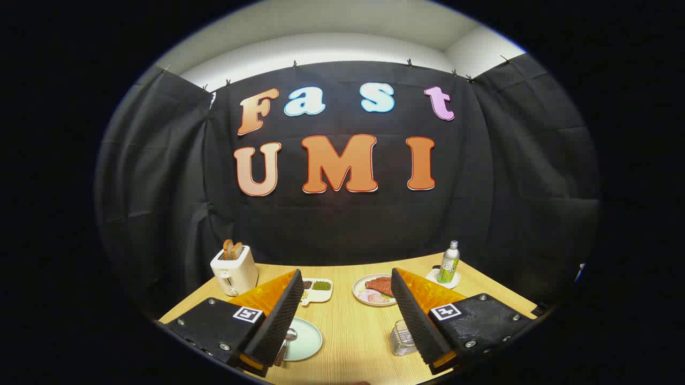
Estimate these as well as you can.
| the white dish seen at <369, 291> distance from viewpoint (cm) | 53.0 |
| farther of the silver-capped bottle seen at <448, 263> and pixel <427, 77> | pixel <427, 77> |
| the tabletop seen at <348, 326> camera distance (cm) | 36.8 |
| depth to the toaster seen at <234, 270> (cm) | 43.4 |
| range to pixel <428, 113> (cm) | 84.5 |
